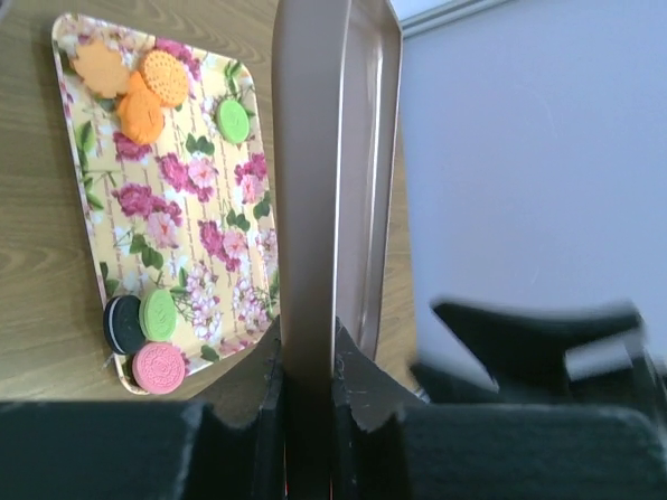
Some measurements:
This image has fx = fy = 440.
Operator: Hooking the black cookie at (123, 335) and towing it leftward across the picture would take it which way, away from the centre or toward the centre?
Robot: Away from the centre
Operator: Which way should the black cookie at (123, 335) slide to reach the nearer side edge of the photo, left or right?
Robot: Left
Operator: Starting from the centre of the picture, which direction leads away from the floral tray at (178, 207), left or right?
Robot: Right
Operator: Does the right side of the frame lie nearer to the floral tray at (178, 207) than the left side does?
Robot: No
